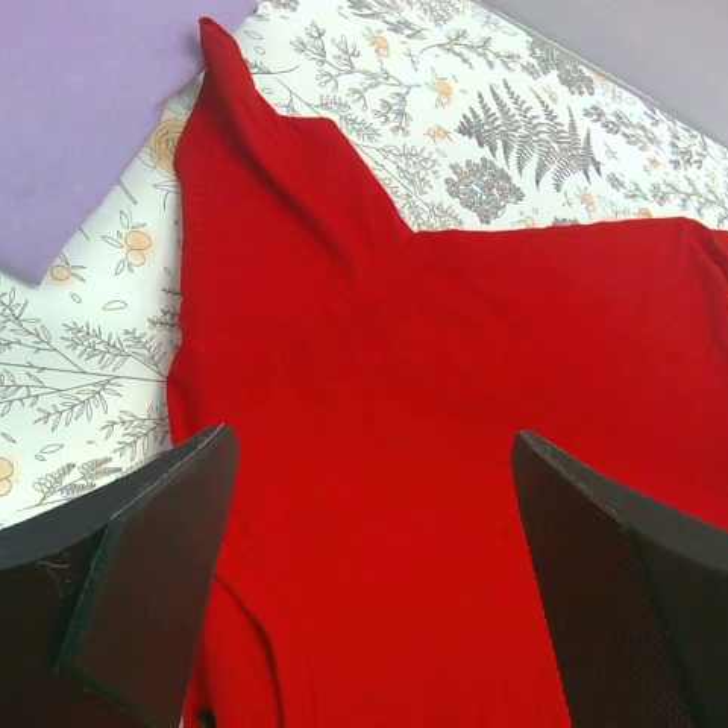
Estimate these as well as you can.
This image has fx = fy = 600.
**Along the gripper's pointing direction, would the lilac cloth at (x=34, y=99) lie beyond a 90 millimetres advance?**
yes

**How far is the red cloth at (x=378, y=357) from the end of the gripper fingers?**
~213 millimetres

**The lilac cloth at (x=34, y=99) sideways from the fingers: how far?**
left: 166 millimetres

